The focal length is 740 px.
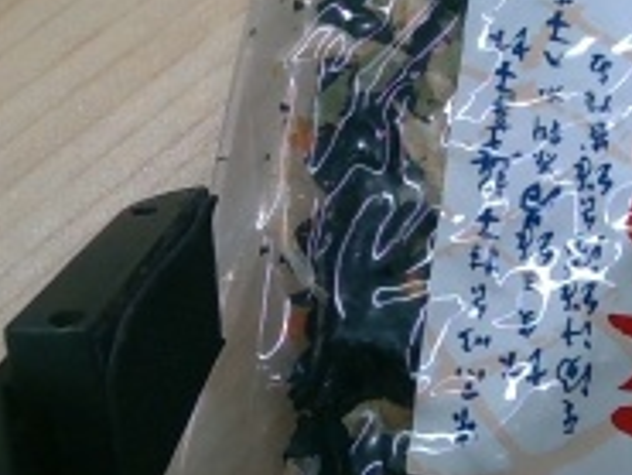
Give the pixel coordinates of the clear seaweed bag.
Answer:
(616, 138)

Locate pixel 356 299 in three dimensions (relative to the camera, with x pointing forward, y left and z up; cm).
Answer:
(9.5, -0.6, -0.8)

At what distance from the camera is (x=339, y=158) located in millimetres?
100

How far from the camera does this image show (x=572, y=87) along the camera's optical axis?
0.09 meters

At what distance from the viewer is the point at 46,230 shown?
0.13m

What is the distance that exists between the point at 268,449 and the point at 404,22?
60mm

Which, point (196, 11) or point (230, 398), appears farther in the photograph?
point (196, 11)

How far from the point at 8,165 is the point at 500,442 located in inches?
3.85

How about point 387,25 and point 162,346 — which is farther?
point 387,25

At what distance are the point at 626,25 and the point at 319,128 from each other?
4.4cm

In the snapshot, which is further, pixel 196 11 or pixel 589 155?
pixel 196 11

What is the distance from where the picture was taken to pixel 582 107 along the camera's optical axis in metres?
0.09

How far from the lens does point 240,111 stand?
0.409ft

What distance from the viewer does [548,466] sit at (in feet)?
0.28

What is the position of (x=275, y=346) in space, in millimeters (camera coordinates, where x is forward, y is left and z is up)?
(100, 5, -14)

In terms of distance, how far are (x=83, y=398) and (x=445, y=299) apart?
4.5cm

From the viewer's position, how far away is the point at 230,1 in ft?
0.45

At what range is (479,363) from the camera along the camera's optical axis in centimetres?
9.0
